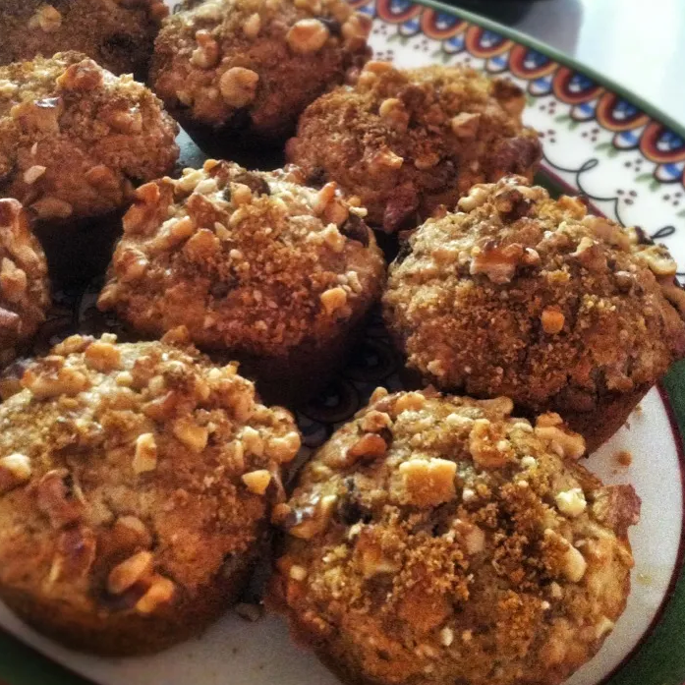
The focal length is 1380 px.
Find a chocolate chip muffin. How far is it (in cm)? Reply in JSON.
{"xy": [453, 554], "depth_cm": 27.3}
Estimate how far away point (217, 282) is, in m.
0.319
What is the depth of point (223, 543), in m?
0.282
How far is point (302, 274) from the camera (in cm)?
32.3
